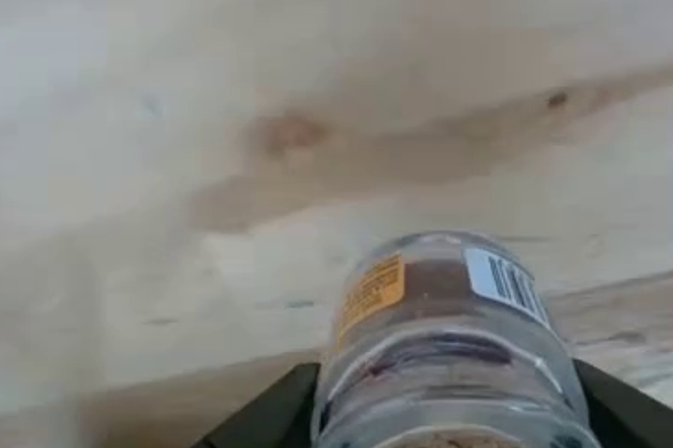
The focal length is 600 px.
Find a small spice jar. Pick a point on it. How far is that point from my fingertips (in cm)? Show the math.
Where the fingertips would meet: at (432, 381), depth ≈ 11.0 cm
Small spice jar: at (448, 362), depth ≈ 8.1 cm
Ahead = object depth - fingertip depth = 8.1 - 11.0 = -2.9 cm
Right of the fingertips ≈ 0.0 cm
Down from the fingertips ≈ -0.7 cm
Distance = √(ahead² + right² + down²) = √((-2.9)² + 0.0² + (-0.7)²) = 3.0 cm
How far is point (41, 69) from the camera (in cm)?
13.6
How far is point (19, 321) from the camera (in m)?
0.171
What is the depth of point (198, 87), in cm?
13.3
